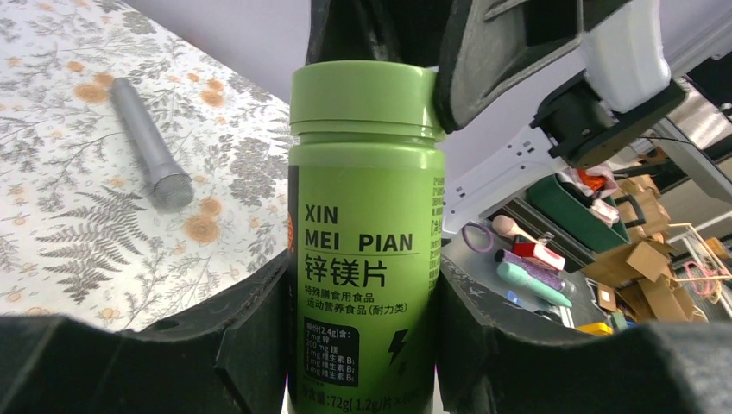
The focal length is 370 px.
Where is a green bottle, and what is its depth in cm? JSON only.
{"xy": [367, 161], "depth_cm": 9.7}
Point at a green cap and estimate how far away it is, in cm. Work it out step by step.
Location: (367, 97)
Endpoints: (292, 96), (432, 101)
Span in the image = √((432 - 292)² + (101 - 96)²) = 140 px
Real span ≈ 3.9 cm
Distance from the camera = focal length × real span / span in the image = 370 × 3.9 / 140 = 10.3 cm
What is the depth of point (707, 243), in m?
3.52
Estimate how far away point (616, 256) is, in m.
2.79
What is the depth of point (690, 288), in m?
3.06
